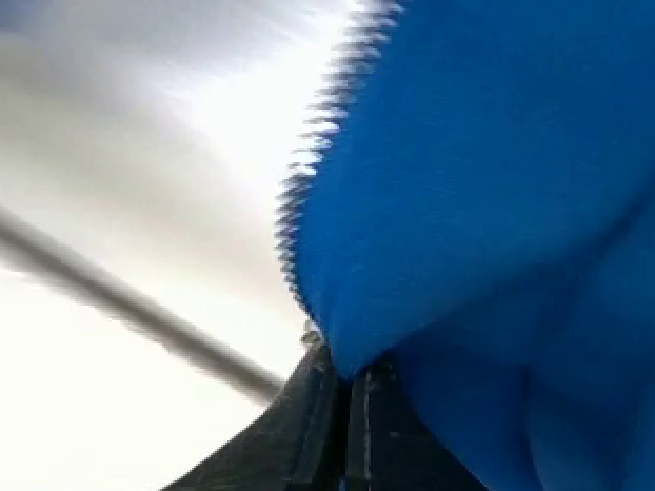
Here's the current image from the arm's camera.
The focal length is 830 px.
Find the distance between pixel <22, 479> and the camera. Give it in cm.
Its depth is about 27.6 centimeters.
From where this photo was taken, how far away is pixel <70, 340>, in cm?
The depth is 25.3 centimeters.
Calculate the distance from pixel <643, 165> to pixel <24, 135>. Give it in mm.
Around 168 millimeters, point to point.
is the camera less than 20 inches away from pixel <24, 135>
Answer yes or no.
Yes
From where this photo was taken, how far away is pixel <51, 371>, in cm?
Somewhere near 25.9 centimeters.
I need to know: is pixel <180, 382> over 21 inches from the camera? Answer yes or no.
No
